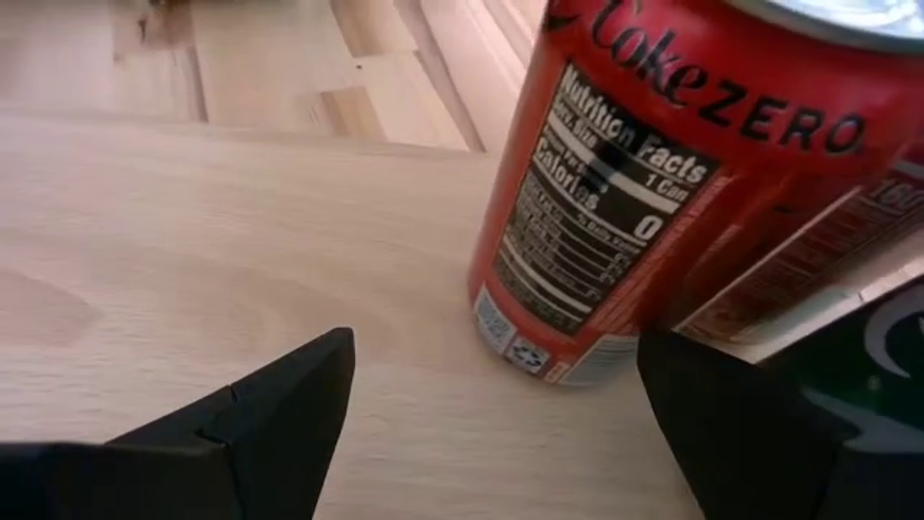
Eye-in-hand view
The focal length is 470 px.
> How far apart sideways are the gripper tips and the Coke Zero can seen at (679, 188), and in what direction?
0.027 metres right
> End effector frame, image vertical: up or down toward the Coke Zero can seen at (679, 188)?
Up
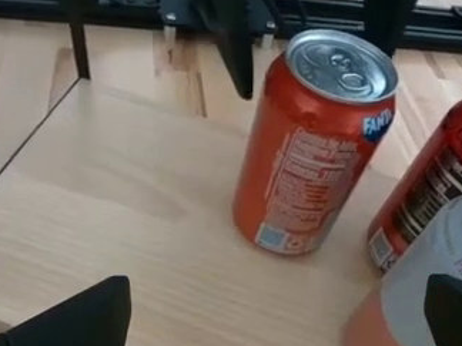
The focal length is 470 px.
> How far apart sideways are the gripper tips and the cans seen at (301, 188), and in what direction?
0.023 metres right
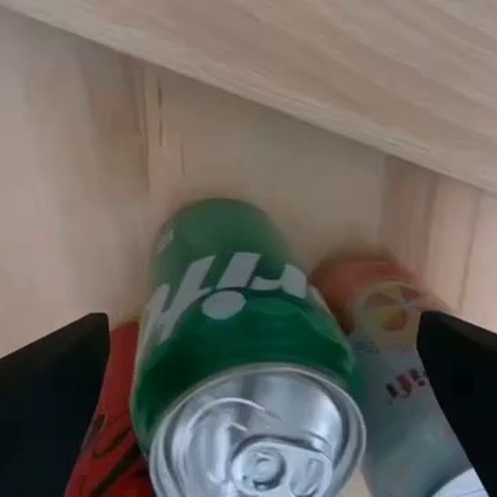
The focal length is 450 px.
> How far apart sideways are the gripper tips and the green Sprite can seen at (238, 338), and in what direction?
0.008 metres left
